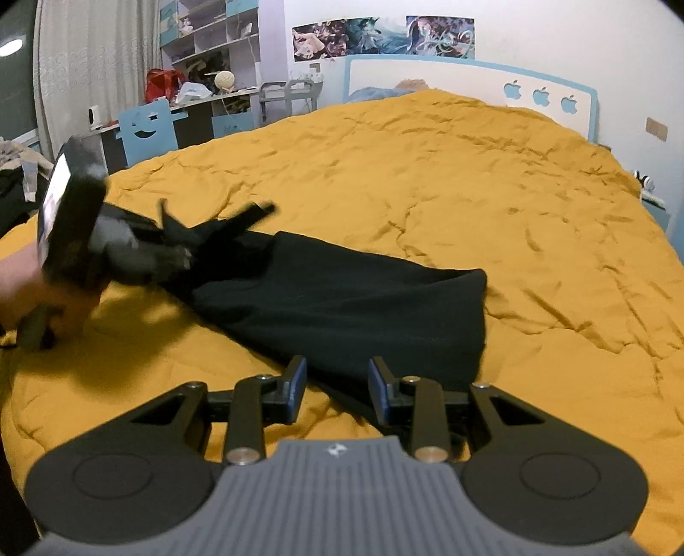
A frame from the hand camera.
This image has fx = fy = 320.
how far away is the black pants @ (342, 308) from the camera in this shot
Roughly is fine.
The distance from the camera to the black pants @ (342, 308) comes out to 11 inches.
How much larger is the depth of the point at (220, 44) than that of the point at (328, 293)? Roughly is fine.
The distance from the camera to the point at (220, 44) minus the distance to the point at (328, 293) comes out to 63 inches.
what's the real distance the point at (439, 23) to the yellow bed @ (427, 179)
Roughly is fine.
Measured point to point, the point at (439, 23) and the yellow bed @ (427, 179) are 61 inches apart.
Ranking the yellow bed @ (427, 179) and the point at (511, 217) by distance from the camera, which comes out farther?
Measured from the camera, the farther of the yellow bed @ (427, 179) and the point at (511, 217) is the yellow bed @ (427, 179).
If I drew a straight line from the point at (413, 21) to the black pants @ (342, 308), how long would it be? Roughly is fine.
The distance of the point at (413, 21) from the black pants @ (342, 308) is about 81 inches.
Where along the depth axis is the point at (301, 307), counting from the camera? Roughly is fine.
The camera is separated from the point at (301, 307) by 11 inches.
